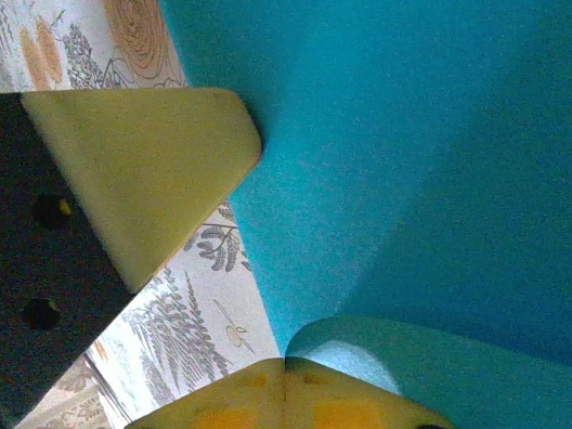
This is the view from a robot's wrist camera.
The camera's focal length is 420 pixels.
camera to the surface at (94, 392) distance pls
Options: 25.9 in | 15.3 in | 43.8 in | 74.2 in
25.9 in
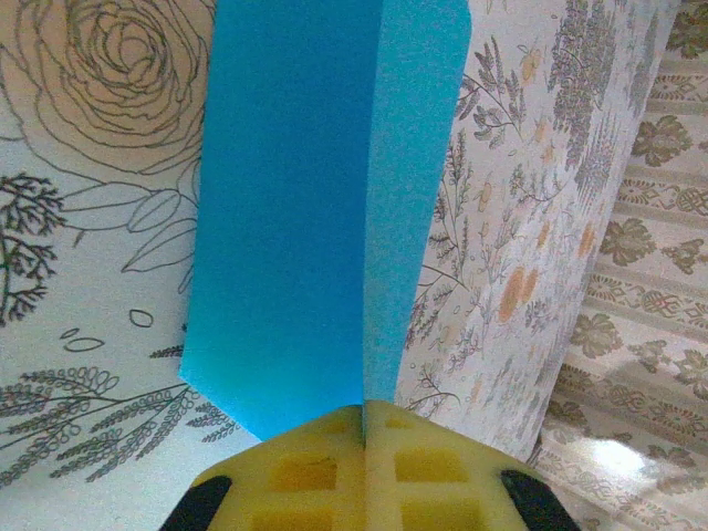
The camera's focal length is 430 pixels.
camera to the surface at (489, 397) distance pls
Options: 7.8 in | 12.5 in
12.5 in
